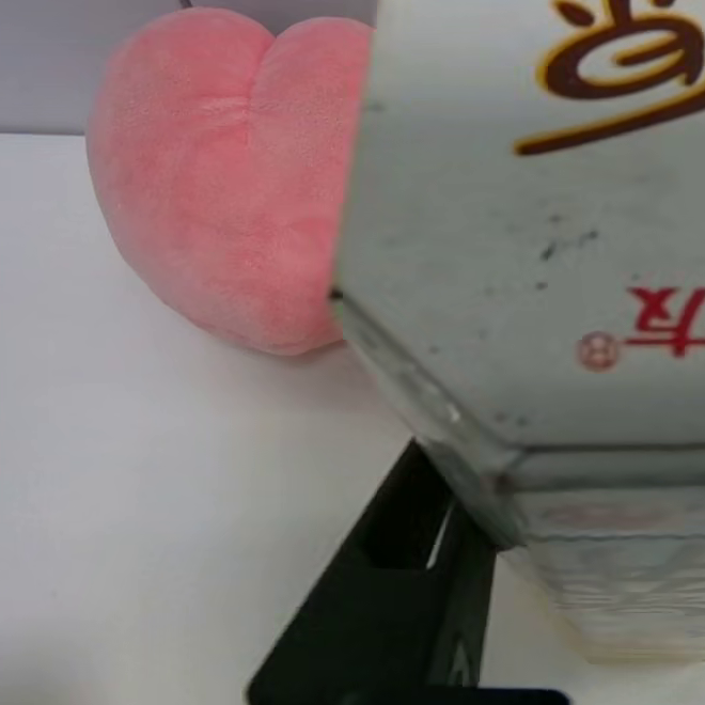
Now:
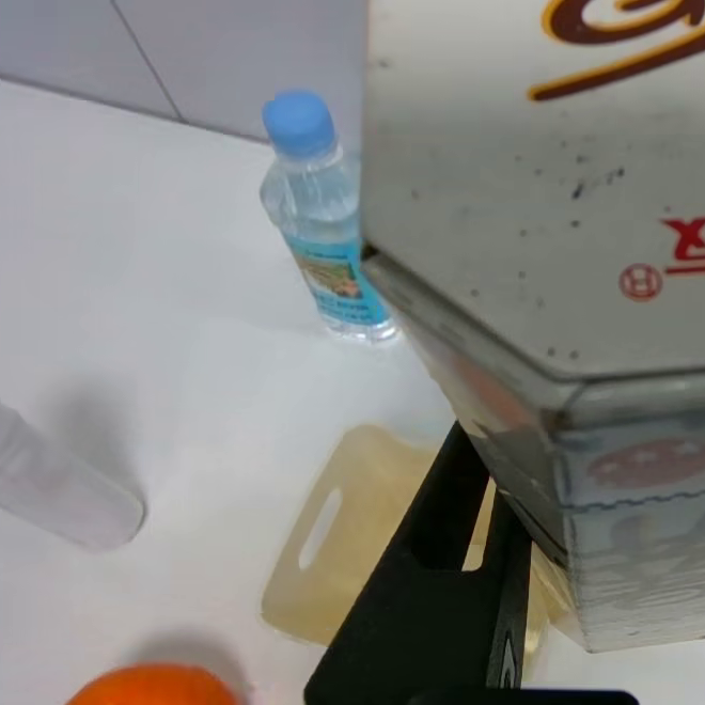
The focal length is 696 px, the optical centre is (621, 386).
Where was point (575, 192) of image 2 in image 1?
moved
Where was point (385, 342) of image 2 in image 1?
out of view
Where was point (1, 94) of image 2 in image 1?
out of view
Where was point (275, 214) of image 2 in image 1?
out of view
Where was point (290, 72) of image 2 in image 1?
out of view
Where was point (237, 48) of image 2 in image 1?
out of view
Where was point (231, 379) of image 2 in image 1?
out of view
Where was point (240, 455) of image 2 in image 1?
out of view
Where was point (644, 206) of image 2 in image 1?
moved
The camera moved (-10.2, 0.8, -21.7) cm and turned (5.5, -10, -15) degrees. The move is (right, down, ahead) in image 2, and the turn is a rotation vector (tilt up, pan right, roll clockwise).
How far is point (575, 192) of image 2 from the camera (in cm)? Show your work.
Same point in image 1: it moved, so can't triangulate
Depth ≈ 5.0 cm
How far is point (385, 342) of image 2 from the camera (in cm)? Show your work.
Same point in image 1: out of view, so can't triangulate
Depth ≈ 49.1 cm
